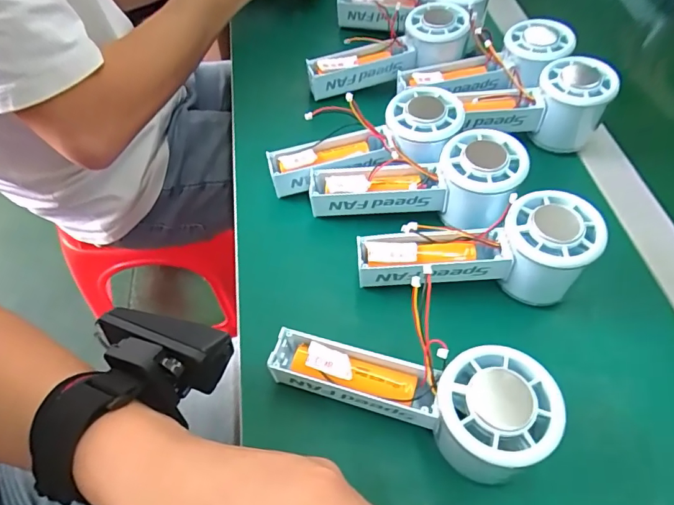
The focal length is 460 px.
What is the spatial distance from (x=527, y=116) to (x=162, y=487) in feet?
1.219

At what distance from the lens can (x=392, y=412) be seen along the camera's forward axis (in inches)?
10.02

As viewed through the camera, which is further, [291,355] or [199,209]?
[199,209]

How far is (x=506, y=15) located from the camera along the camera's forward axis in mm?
535

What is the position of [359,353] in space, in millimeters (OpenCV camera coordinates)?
(13, 58, 264)

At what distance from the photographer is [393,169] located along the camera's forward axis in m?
0.342

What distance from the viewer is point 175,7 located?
0.441m

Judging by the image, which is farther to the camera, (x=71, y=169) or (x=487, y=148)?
(x=71, y=169)

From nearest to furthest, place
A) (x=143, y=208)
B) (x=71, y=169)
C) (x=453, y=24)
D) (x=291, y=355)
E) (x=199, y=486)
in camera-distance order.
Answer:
(x=199, y=486), (x=291, y=355), (x=453, y=24), (x=71, y=169), (x=143, y=208)

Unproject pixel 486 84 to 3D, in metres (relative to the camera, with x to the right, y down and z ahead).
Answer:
(0.134, -0.151, 0.413)

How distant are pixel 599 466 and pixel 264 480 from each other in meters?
0.196

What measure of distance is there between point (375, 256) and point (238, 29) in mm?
323

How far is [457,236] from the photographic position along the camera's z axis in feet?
1.022

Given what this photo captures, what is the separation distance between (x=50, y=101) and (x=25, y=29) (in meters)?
0.055

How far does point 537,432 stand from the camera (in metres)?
0.225

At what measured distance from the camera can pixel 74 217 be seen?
59.2 centimetres

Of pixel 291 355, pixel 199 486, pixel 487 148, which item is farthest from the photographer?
pixel 487 148

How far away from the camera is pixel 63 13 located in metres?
0.358

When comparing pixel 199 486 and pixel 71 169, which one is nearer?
pixel 199 486

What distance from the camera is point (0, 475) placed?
0.355 m

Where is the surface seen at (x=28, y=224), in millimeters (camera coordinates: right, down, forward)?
(-1153, -104, 1689)

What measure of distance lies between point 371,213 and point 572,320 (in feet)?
0.513

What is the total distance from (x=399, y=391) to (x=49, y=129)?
36.0 cm
